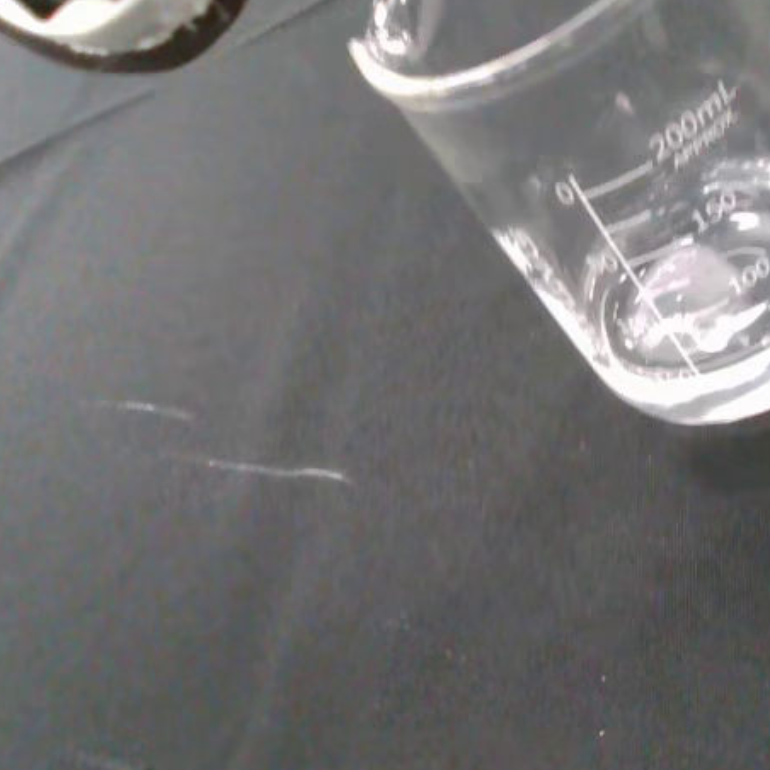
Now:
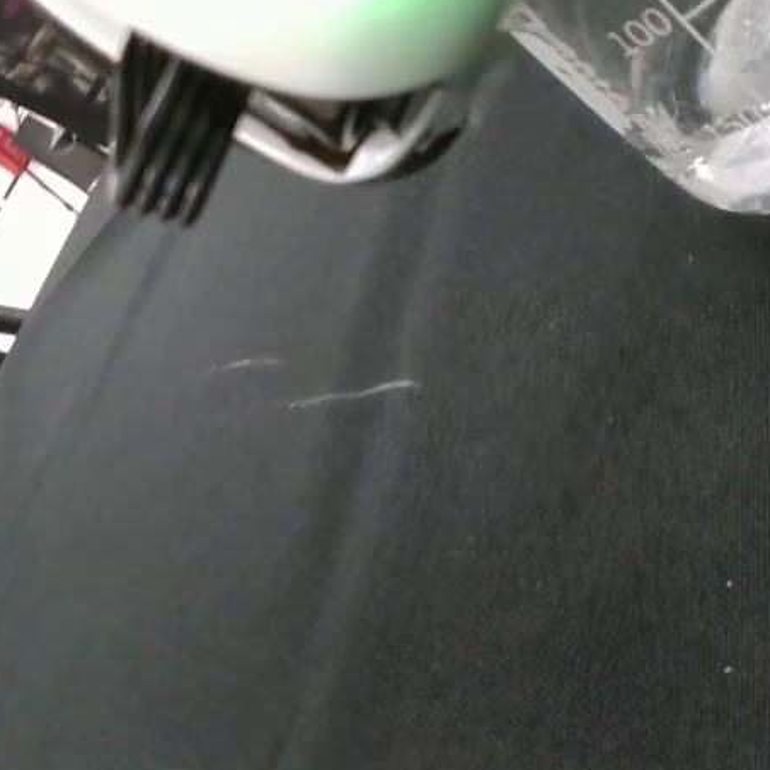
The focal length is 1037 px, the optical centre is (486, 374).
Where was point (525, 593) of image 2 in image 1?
[448, 667]
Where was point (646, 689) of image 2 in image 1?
[543, 747]
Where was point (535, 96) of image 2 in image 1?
[455, 257]
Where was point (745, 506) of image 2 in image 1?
[617, 635]
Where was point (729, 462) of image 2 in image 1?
[608, 602]
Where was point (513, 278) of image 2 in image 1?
[436, 412]
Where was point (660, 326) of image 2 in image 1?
[560, 489]
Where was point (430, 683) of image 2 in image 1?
[365, 724]
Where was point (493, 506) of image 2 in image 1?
[420, 596]
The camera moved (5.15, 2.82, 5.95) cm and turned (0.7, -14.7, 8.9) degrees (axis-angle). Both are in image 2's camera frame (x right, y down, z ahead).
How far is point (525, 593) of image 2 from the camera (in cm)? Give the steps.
Same point in image 1: (448, 667)
Lens distortion: small
Without the rotation = (448, 667) rotated by (-0.7, 14.7, -8.9) degrees = (766, 671)
Parallax in x = 766 - 525 = 241 px
Pixels from centre = 766 - 486 = 280 px
Depth = (focal length × move right - pixels from centre × move ahead) / parallax = (1037 × 5.15 - 280 × 5.95) / 241 = (5340.55 - 1666) / 241 = 3674.55 / 241 = 15.2 cm
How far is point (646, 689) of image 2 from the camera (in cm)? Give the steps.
Same point in image 1: (543, 747)
Lens distortion: small
Without the rotation = (543, 747) rotated by (-0.7, 14.7, -8.9) degrees = (883, 747)
Parallax in x = 883 - 646 = 237 px
Pixels from centre = 883 - 486 = 397 px
Depth = (focal length × move right - pixels from centre × move ahead) / parallax = (1037 × 5.15 - 397 × 5.95) / 237 = (5340.55 - 2362.15) / 237 = 2978.4 / 237 = 12.6 cm
